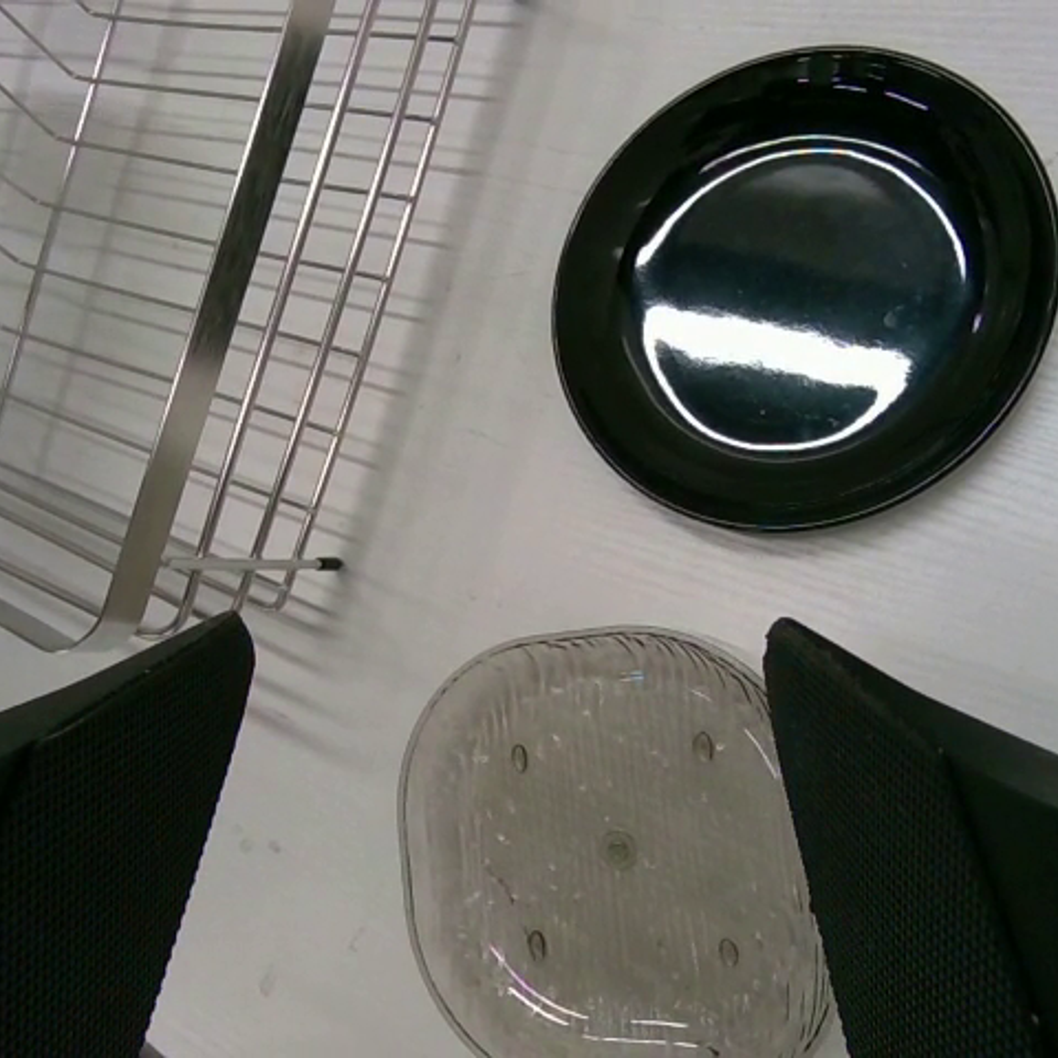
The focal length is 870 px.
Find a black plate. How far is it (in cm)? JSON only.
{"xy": [810, 281], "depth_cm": 26.7}
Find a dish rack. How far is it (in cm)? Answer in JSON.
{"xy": [133, 210], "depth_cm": 41.5}
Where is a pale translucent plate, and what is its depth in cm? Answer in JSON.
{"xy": [609, 887], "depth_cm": 28.5}
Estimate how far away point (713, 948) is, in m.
0.269
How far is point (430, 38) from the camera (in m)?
0.324
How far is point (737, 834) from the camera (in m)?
0.270
